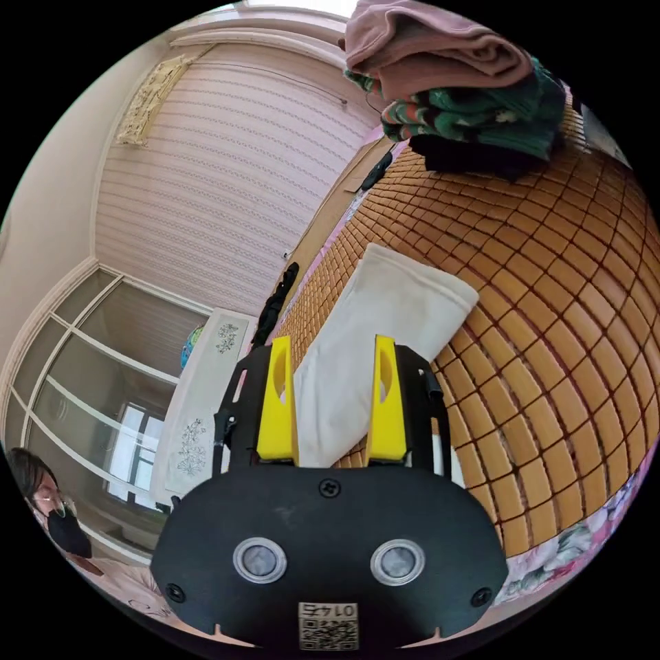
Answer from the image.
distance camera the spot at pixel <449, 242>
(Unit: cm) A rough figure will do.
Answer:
19 cm
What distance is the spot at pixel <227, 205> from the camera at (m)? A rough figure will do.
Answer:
1.12 m
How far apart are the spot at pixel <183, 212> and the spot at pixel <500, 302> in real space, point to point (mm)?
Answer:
1865 mm
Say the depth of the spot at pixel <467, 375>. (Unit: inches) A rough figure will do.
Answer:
5 in
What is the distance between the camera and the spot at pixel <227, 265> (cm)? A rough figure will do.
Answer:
145 cm
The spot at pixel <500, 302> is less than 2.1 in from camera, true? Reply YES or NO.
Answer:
NO
